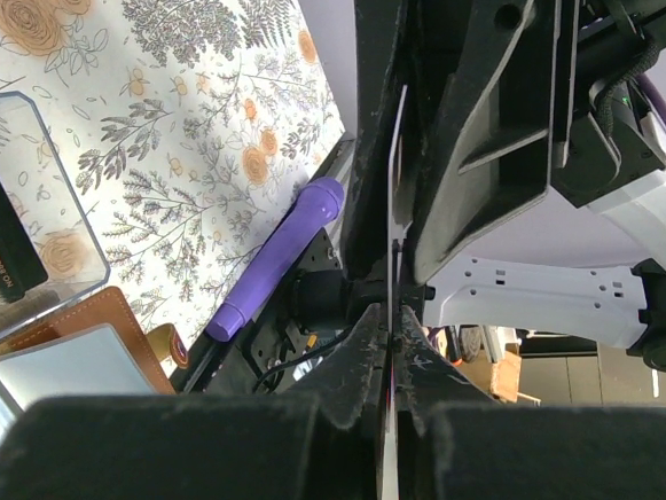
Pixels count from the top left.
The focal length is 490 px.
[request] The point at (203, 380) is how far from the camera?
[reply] 40.7 centimetres
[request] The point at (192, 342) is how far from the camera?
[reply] 40.0 centimetres
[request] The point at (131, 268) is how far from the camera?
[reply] 35.7 centimetres
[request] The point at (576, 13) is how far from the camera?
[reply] 16.0 centimetres
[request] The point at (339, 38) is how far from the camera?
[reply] 65.4 centimetres
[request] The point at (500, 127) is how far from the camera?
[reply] 16.1 centimetres
